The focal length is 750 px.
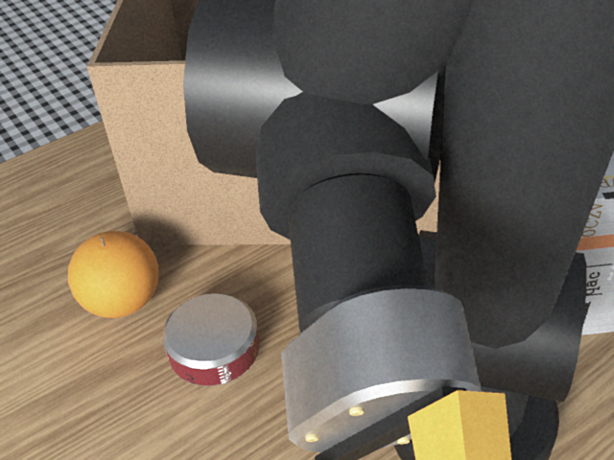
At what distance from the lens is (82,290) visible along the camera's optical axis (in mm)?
683

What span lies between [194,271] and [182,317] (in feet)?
0.315

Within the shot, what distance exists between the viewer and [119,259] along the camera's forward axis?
683mm

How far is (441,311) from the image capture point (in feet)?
0.872

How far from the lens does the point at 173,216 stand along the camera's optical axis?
0.767 m

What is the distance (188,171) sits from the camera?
2.377ft

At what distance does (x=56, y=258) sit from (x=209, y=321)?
220 millimetres

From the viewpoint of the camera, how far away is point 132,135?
0.697 m

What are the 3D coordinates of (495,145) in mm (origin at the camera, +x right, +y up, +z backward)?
(76, 34, -303)

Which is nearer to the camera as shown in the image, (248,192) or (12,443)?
(12,443)

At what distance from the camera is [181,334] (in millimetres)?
665

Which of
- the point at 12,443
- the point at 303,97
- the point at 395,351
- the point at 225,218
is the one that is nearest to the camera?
the point at 395,351

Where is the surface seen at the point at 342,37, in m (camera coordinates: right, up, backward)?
(0.013, 0.072, -0.280)

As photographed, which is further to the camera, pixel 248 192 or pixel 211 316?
pixel 248 192

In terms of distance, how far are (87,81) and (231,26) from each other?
2.043 meters

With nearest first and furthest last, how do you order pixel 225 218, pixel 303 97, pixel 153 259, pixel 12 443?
pixel 303 97, pixel 12 443, pixel 153 259, pixel 225 218

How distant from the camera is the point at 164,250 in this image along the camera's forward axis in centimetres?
79.2

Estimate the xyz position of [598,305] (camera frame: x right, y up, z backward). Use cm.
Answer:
(25.4, -6.6, -65.5)

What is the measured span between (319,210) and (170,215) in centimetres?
48.6

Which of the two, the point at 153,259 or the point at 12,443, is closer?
the point at 12,443

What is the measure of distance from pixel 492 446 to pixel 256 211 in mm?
544

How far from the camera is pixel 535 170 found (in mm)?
307

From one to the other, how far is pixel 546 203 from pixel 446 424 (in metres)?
0.134
